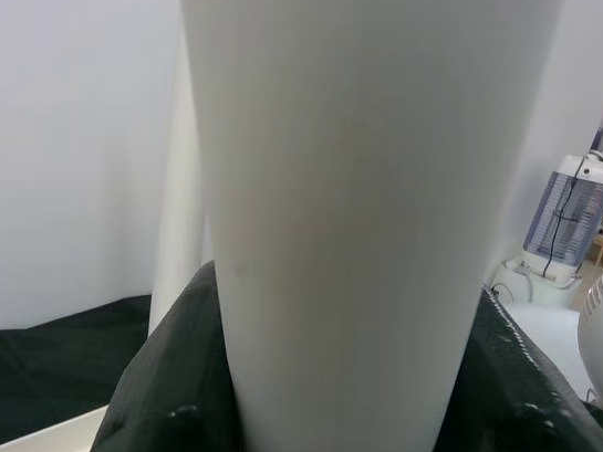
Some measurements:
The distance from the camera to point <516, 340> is 6.4cm.
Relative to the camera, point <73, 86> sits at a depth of 48.2cm.
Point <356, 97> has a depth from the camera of 5.2cm.
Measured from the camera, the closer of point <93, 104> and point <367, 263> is point <367, 263>.
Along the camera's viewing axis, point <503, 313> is 6.9cm out.
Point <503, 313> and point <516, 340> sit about 0.7cm from each other.
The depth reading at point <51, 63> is 46.2cm.
